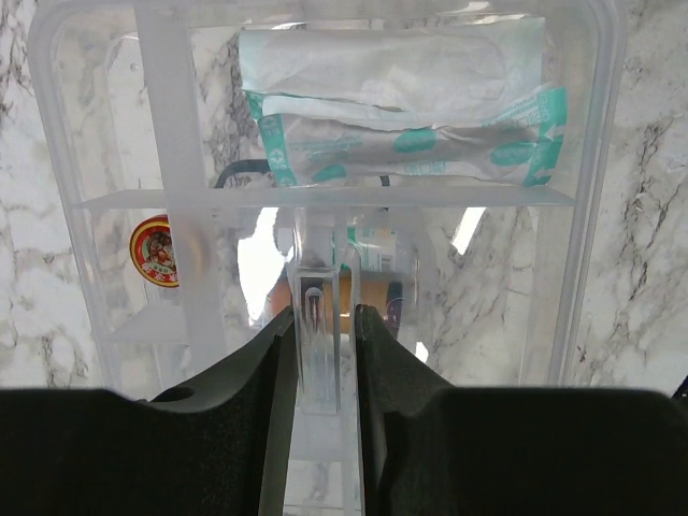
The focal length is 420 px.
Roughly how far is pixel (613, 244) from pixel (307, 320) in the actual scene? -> Approx. 274 mm
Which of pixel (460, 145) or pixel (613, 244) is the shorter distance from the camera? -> Pixel (460, 145)
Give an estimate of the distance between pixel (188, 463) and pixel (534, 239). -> Approx. 310 mm
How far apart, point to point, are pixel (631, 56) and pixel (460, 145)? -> Approx. 247 mm
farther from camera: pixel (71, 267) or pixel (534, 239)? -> Pixel (71, 267)
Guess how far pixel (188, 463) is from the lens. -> Approx. 52 mm
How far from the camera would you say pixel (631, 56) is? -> Approx. 274 mm
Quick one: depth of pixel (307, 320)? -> Approx. 127 mm
